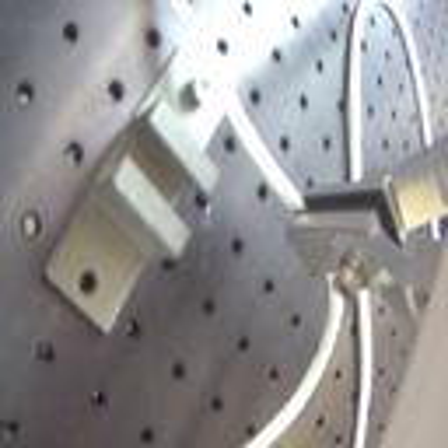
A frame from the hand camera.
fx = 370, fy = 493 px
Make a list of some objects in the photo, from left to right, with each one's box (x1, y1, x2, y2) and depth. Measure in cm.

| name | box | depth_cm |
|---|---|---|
| metal bracket | [46, 49, 224, 332] | 12.1 |
| white cable | [346, 0, 441, 238] | 21.9 |
| white cable | [354, 290, 374, 448] | 22.6 |

